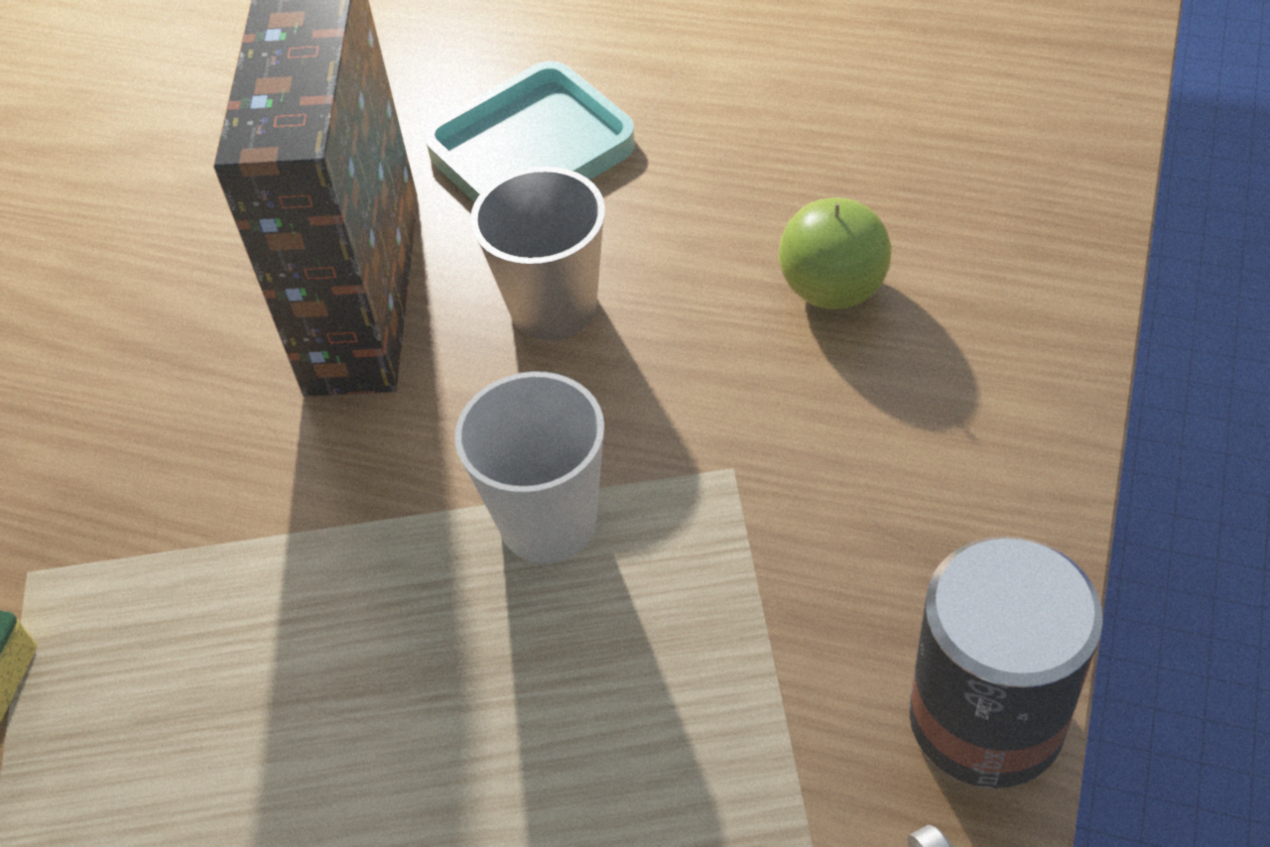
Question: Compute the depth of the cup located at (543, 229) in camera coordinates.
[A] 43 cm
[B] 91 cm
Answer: B

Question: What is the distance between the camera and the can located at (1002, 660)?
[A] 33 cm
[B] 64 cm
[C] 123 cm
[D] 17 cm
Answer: B

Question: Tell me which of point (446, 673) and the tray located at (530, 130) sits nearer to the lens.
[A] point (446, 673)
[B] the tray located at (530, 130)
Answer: A

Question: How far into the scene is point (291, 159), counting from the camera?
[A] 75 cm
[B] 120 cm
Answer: A

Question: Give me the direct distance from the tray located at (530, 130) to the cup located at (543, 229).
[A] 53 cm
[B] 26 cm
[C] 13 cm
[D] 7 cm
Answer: C

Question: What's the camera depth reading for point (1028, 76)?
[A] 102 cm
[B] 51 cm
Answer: A

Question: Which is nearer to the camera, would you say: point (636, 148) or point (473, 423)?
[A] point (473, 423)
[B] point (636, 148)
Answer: A

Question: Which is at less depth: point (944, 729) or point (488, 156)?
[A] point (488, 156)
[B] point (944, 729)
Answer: B

